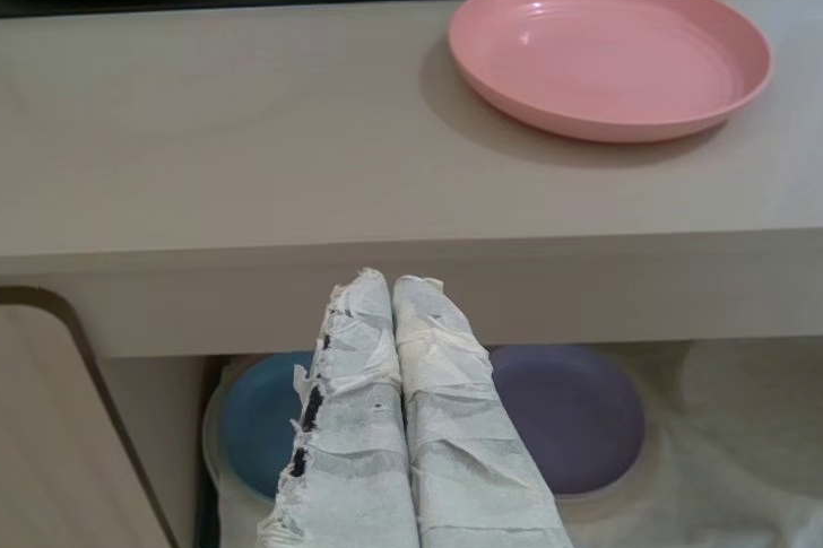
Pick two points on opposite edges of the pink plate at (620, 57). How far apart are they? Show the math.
True span ~ 19.7 cm
Edges: (449, 36), (768, 76)
Apparent span = sqrt((768 - 449)**2 + (76 - 36)**2) = 321 px
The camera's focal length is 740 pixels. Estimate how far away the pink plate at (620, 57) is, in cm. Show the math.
Distance = focal length * true span / apparent span = 740 * 19.7 / 321 = 45.4 cm
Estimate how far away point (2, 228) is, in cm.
41.9
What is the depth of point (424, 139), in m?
0.452
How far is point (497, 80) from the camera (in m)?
0.479
